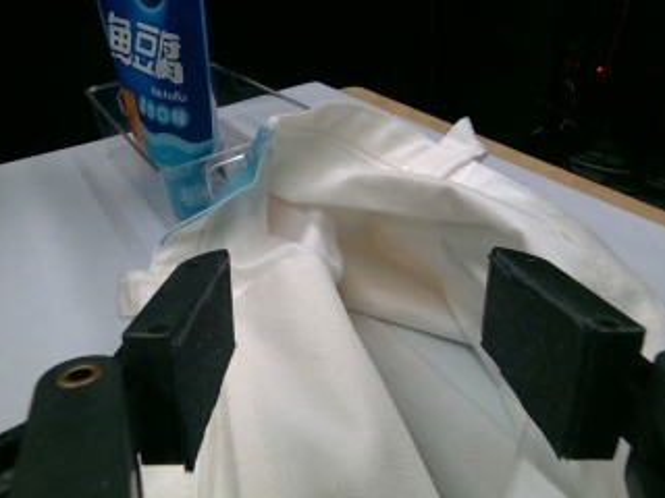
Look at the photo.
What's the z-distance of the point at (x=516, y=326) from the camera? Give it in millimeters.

Somewhere near 88 mm.

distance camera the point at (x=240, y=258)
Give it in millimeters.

Estimated at 252 mm.

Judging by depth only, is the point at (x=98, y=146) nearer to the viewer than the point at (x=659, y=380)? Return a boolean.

False

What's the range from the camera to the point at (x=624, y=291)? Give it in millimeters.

Somewhere near 171 mm.

